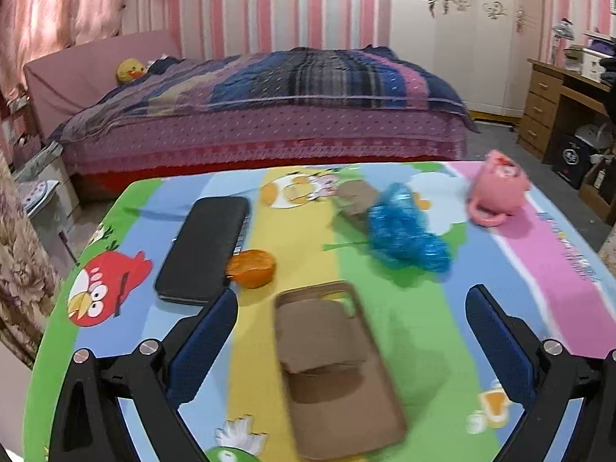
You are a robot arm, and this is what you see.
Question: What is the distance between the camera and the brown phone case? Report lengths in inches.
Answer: Roughly 7.2 inches.

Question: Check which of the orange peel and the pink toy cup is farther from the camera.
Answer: The pink toy cup.

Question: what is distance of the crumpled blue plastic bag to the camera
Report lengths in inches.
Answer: Roughly 10.4 inches.

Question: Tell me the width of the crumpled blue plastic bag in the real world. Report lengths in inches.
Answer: Roughly 2.4 inches.

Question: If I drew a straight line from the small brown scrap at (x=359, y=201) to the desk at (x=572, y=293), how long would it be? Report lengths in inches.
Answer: Roughly 10.5 inches.

